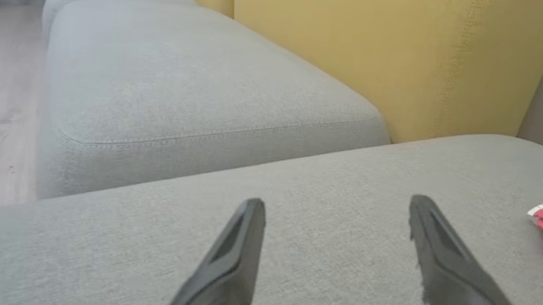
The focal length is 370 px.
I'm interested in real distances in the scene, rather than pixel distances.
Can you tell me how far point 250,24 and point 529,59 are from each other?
964mm

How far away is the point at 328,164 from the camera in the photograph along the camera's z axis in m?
0.41

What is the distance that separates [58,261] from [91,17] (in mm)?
970

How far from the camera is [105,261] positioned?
254mm

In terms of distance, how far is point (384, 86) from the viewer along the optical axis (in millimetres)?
756

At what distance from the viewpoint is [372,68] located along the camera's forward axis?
2.587 ft

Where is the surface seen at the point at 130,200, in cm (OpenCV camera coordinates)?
(-11.6, 4.1, 33.0)

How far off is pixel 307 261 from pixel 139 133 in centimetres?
35.6

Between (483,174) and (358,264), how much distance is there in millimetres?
242

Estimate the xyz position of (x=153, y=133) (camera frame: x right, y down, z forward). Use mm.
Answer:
(-155, -24, 535)

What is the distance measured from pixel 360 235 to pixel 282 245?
0.06 metres

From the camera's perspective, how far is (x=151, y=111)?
0.56 meters

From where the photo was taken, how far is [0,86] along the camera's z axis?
5.155 ft

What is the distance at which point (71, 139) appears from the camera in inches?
20.57

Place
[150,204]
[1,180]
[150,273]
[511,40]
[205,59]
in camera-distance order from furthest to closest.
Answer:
[1,180] → [205,59] → [511,40] → [150,204] → [150,273]

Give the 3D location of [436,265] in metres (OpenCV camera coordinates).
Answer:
(0.035, 0.024, 0.074)

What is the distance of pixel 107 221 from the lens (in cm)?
29.9

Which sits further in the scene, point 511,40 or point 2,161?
point 2,161

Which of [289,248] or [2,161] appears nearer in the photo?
[289,248]

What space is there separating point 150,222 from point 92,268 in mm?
57

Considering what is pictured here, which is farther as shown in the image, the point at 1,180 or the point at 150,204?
the point at 1,180

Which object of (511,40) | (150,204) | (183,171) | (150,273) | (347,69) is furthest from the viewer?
(347,69)

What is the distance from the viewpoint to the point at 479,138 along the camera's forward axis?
558 millimetres
